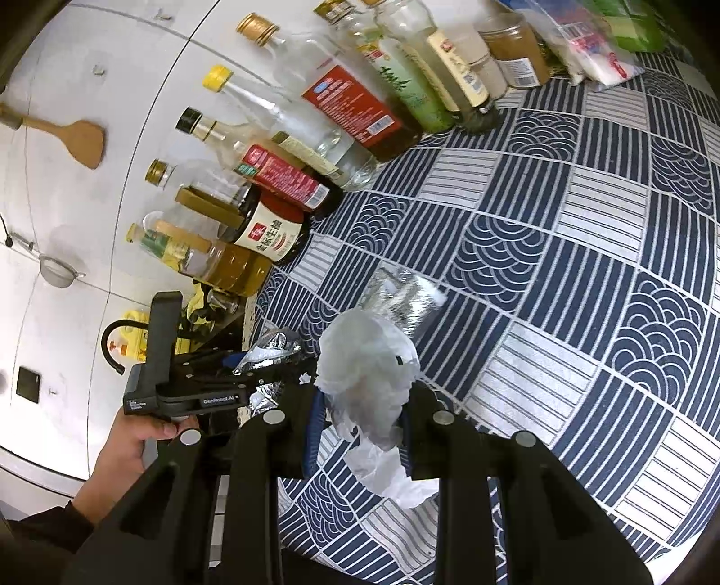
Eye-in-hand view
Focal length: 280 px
How far from the camera would you say the point at column 118, row 331 is in millimetres?
~594 mm
How far from the camera would you say the point at column 574, row 209 is in millimetres?
~158 mm
How far from the camera would you say the point at column 499, row 216 is in millimetres?
~206 mm
How far from the camera would you say the point at column 267, row 263 is in millimetres?
~461 mm
How far from the camera would you say the point at column 345, row 282 is in millimetres?
~315 mm
